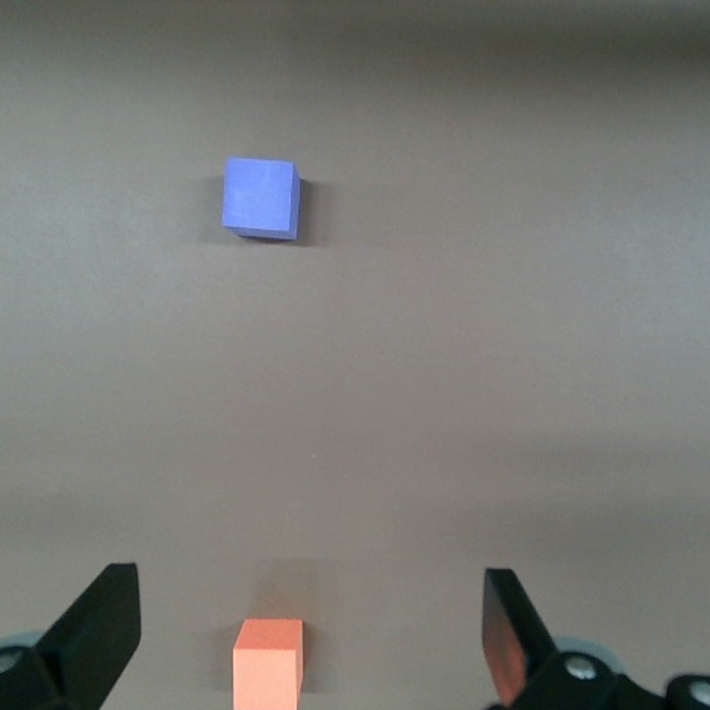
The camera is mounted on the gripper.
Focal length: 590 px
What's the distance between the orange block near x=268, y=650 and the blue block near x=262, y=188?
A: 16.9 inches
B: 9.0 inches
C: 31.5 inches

A

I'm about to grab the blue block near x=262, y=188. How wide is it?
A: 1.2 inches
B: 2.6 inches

B

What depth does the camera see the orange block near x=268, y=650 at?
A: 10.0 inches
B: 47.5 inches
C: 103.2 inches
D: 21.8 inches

D

